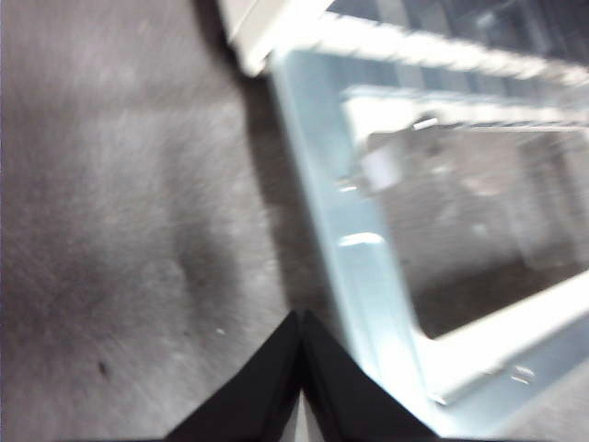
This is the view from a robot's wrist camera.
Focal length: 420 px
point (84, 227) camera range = 147 millimeters
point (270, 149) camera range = 198 millimeters
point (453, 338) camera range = 171 millimeters
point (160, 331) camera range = 151 millimeters
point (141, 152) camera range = 165 millimeters
